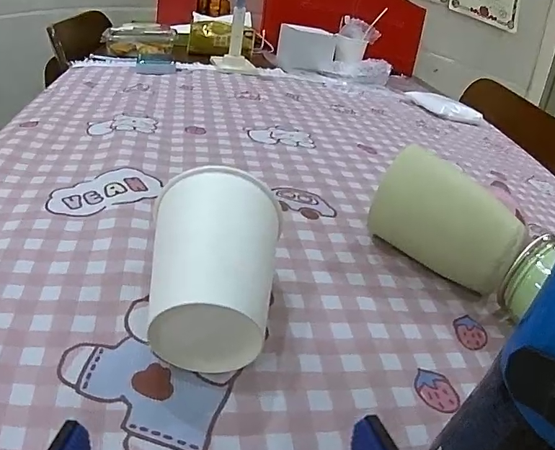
- Camera distance of pixel (213, 55) in metres?
- 0.863 m
- What is the depth value of pixel (125, 237) in metres?
- 0.288 m
- Now find how far pixel (426, 5) is from pixel (65, 315). Answer in metres.
- 1.409 m
- Compute the norm of the vector from pixel (213, 55) to pixel (284, 189). Answer in metres.
- 0.587 m
- How far away from the viewer does pixel (284, 189) sit in metres?
- 0.388 m
